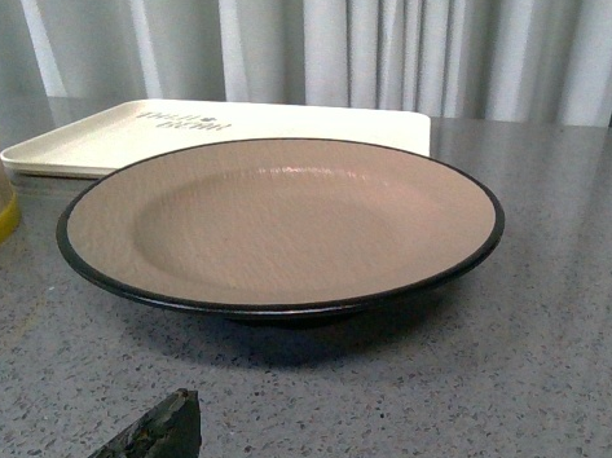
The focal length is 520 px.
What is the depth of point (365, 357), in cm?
23.5
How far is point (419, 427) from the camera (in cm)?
19.9
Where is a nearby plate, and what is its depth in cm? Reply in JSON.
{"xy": [278, 220], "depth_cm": 31.3}
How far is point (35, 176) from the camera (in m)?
0.44
